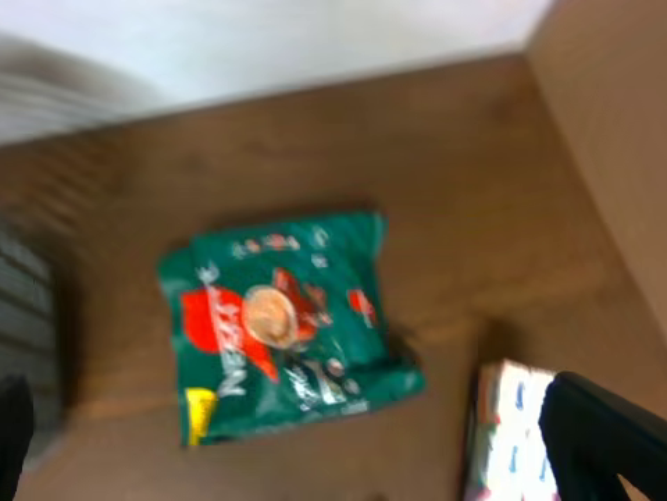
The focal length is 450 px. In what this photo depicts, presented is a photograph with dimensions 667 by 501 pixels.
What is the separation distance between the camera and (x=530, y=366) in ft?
1.585

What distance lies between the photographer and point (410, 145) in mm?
563

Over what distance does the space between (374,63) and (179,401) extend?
1.526 feet

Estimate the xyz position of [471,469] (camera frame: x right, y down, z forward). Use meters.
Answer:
(0.127, 0.203, 0.428)

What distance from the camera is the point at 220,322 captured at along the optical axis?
425 mm

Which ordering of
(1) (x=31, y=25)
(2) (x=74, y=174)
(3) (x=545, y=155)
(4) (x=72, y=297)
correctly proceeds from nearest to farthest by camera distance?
(1) (x=31, y=25) < (4) (x=72, y=297) < (2) (x=74, y=174) < (3) (x=545, y=155)

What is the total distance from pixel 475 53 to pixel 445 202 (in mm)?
227

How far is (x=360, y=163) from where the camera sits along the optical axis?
55.1cm

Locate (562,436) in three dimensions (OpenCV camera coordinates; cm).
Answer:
(4.5, 3.7, 9.3)

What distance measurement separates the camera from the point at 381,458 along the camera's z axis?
0.444 metres

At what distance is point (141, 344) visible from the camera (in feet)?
1.521

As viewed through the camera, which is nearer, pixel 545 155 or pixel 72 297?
pixel 72 297

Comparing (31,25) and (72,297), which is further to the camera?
(72,297)

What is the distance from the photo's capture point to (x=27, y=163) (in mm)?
526

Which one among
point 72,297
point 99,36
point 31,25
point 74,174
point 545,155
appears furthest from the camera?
point 545,155

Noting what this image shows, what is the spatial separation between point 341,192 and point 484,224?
0.552 ft

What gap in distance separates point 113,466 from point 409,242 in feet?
1.265

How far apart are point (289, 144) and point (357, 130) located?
0.087 metres

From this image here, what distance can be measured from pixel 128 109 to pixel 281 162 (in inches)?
8.05

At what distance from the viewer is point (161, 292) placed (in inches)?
19.04

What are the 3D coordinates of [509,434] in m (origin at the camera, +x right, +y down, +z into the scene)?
(0.150, 0.158, 0.398)

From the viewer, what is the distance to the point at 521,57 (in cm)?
61.7
